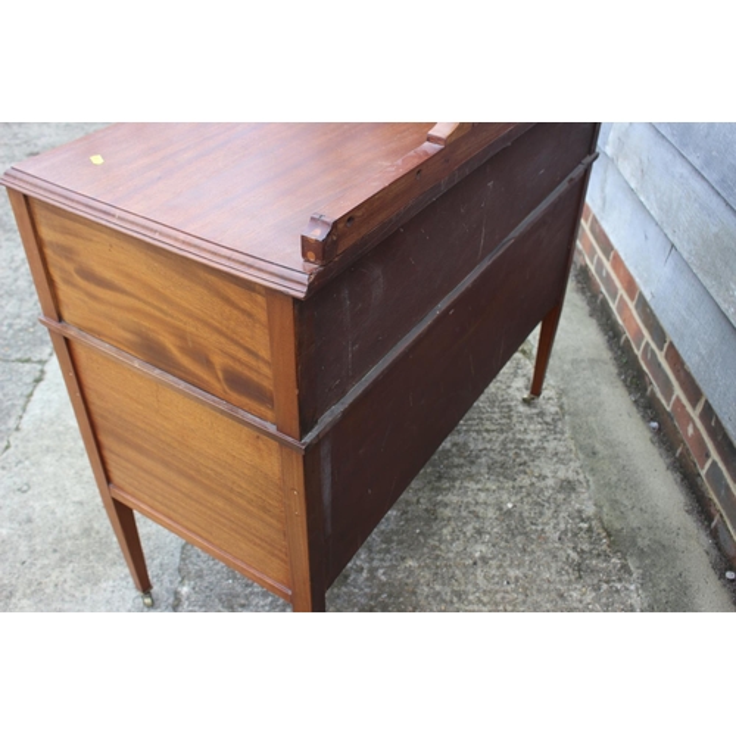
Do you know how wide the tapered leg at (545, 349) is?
Roughly 0.03 m.
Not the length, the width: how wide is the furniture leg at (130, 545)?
Roughly 0.04 m.
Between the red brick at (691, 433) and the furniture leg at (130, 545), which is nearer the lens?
The furniture leg.
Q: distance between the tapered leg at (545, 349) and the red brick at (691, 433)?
Roughly 0.38 m.
